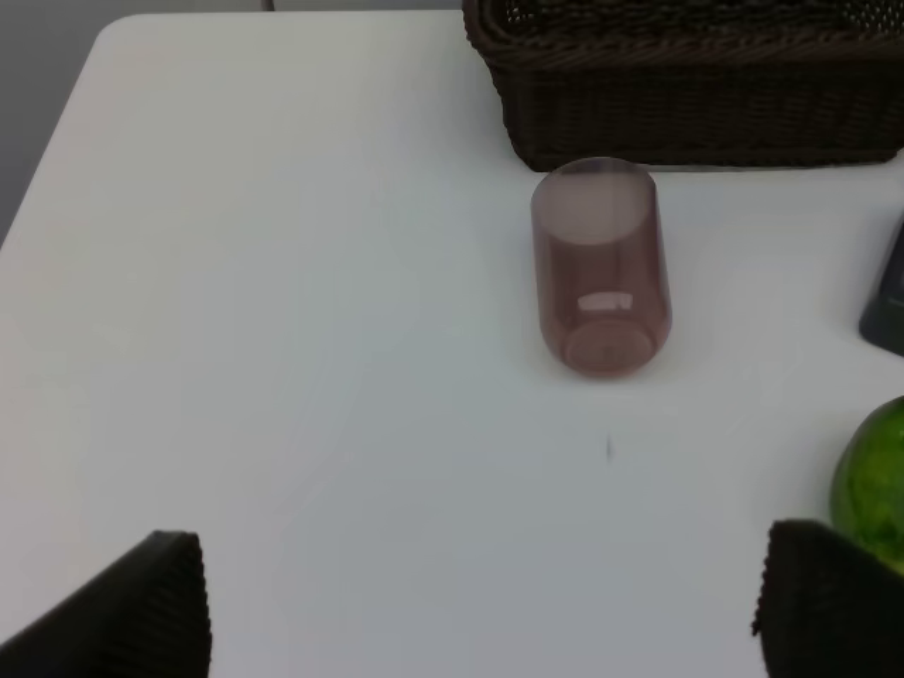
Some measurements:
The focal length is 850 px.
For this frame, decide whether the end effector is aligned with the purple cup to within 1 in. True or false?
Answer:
false
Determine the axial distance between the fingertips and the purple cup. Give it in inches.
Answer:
10.9 in
